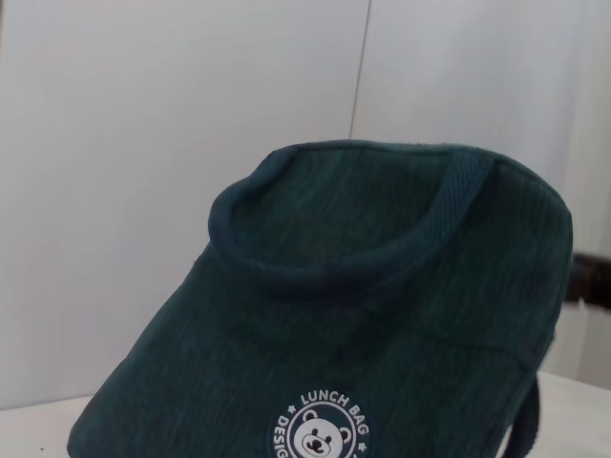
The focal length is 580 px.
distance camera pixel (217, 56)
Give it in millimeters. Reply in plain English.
Roughly 502 mm from the viewpoint.
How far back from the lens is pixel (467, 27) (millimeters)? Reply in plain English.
809 mm or so.
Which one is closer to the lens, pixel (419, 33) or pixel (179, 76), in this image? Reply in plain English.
Pixel (179, 76) is the nearer one.
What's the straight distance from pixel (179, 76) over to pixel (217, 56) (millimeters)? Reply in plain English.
My estimate is 43 mm.
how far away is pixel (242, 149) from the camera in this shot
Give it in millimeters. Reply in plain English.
The camera is 538 mm from pixel (242, 149).
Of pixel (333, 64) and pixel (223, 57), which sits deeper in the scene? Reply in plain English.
I'd go with pixel (333, 64).
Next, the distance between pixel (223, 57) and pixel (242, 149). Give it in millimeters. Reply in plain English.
Around 82 mm, point to point.
